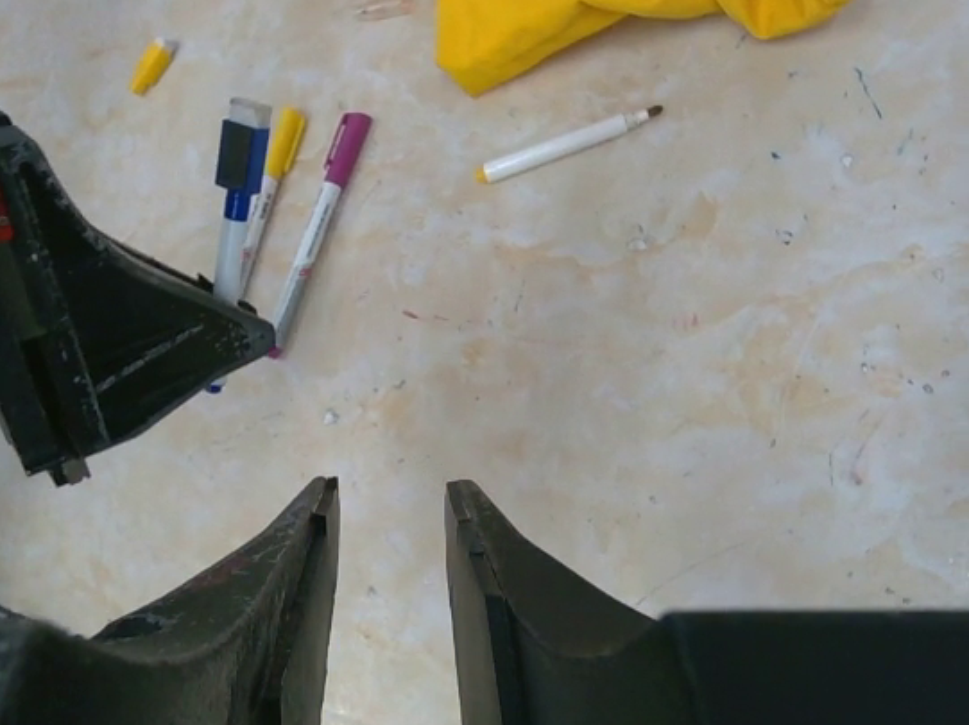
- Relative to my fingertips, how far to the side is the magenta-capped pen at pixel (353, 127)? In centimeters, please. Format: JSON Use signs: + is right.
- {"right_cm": -2.6}
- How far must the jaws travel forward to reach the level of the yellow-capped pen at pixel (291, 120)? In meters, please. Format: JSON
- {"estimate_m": 0.297}
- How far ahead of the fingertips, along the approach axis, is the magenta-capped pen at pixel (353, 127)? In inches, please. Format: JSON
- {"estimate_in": 10.7}
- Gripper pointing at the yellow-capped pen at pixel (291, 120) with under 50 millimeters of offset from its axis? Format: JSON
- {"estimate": false}
